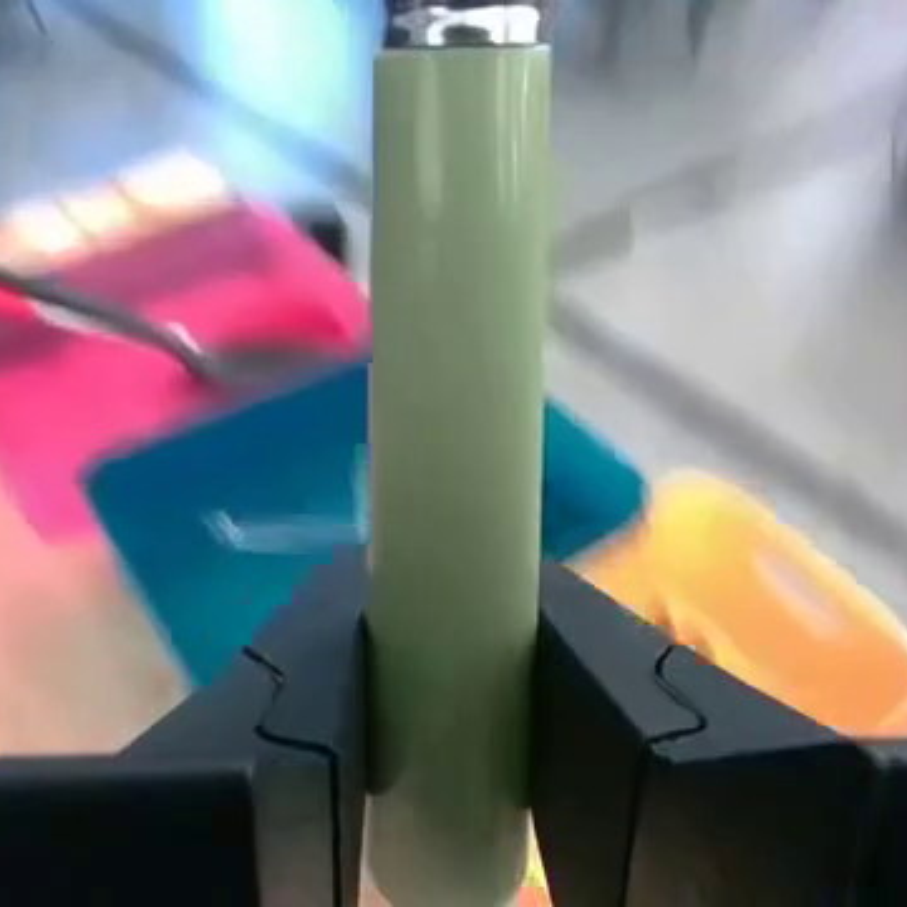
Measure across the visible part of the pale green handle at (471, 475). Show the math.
Physical size ≈ 1.6 cm
Edges: (372, 474), (541, 477)
Size in pixels = √((541 - 372)² + (477 - 474)²) = 169 px
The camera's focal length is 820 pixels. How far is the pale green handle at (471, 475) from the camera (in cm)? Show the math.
Distance = focal length · physical size / size in pixels = 820 · 1.6 / 169 = 7.8 cm
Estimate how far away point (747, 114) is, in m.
2.963
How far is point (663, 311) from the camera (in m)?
2.112
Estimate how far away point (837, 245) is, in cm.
236.1
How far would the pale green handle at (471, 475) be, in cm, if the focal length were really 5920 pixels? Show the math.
Distance = focal length · physical size / size in pixels = 5920 · 1.6 / 169 = 56.0 cm
